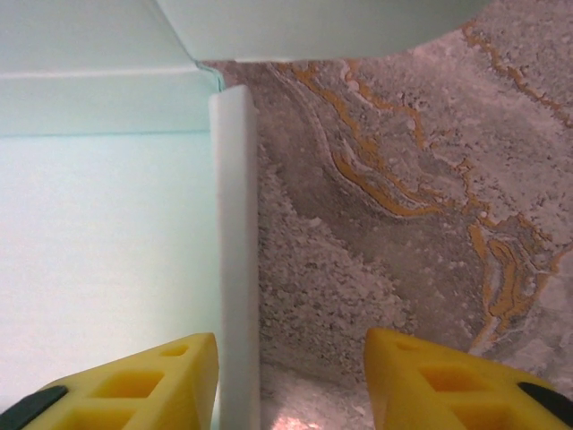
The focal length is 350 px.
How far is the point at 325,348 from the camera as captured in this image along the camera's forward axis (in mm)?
106

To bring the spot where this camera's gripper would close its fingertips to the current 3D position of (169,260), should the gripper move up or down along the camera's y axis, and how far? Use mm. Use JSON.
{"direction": "up", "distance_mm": 21}

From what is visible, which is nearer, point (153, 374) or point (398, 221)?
point (153, 374)

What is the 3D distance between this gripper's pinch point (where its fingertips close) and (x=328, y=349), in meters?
0.017

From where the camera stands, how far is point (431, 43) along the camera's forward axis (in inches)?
3.96

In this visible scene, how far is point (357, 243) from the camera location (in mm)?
104

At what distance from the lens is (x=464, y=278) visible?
0.331 feet

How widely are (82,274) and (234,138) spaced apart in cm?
6.9

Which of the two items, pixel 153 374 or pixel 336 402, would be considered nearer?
pixel 153 374

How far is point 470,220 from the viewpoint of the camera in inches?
3.95

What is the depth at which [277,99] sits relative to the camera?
0.106 m

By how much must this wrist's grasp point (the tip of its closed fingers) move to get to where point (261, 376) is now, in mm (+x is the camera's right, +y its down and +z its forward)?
(-9, 15, 15)

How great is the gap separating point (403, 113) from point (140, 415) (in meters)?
0.096

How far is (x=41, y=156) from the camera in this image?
0.369 ft

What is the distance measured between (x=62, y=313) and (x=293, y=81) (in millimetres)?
105

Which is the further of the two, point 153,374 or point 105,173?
point 105,173

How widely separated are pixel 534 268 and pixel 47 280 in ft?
0.492

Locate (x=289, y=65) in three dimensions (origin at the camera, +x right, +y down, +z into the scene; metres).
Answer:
(0.001, -0.045, 0.105)

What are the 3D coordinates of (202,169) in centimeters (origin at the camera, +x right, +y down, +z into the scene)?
(-2.6, -1.4, 10.7)

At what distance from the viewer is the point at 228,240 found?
9.0cm

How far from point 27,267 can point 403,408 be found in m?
0.120

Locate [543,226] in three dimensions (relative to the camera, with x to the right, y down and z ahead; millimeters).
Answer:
(72, 3, 98)

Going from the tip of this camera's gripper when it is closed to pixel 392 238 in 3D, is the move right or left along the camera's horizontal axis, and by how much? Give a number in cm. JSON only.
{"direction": "right", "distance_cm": 3.0}

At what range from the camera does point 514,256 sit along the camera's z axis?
99mm

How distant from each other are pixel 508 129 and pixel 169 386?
0.353ft
